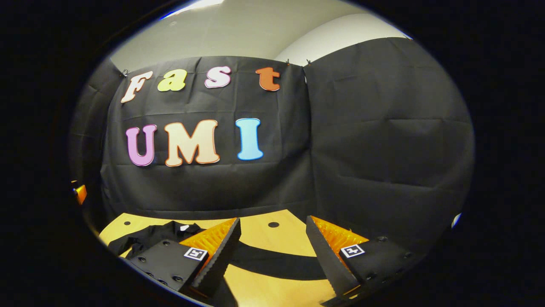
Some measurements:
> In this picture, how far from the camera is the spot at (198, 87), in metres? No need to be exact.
approx. 0.72 m
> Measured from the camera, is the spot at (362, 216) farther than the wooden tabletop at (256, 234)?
yes
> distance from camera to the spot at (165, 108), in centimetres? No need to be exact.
approx. 65 cm
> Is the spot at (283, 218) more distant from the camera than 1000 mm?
no
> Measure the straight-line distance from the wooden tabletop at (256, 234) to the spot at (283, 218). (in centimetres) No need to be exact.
approx. 19 cm
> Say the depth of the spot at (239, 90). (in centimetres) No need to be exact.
approx. 82 cm
